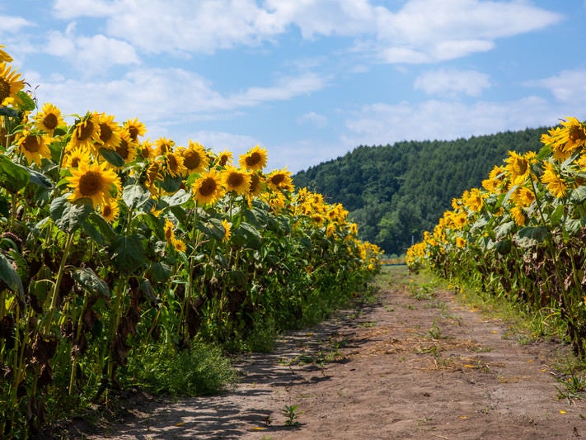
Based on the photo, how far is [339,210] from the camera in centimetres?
1131

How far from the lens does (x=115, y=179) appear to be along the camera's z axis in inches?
123

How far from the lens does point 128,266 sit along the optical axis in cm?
329

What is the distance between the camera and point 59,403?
3.53m

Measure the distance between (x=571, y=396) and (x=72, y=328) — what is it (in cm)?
310

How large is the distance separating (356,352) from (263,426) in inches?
93.9

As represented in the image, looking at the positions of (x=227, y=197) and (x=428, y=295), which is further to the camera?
(x=428, y=295)

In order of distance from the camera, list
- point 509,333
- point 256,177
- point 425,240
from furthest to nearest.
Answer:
point 425,240 → point 509,333 → point 256,177

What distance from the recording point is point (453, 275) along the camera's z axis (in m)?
14.3

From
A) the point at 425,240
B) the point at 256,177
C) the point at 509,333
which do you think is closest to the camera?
the point at 256,177

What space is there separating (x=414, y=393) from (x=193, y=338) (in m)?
1.79

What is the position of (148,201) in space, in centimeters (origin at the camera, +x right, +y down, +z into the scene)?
(-78, -10, 344)

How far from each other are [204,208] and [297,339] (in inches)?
103

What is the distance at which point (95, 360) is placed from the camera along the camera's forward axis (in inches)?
159

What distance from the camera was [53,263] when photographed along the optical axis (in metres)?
3.24

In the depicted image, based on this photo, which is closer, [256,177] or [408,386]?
[408,386]

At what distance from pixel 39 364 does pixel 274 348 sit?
346 centimetres

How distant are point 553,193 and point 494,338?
2.17 meters

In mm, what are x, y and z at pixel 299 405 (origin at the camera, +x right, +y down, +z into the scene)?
(43, 1211, 4149)

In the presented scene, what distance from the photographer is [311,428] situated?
3.62m

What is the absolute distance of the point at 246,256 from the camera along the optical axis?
21.1ft

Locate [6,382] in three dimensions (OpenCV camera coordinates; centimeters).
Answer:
(-144, 82, 318)

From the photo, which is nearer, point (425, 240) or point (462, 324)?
point (462, 324)
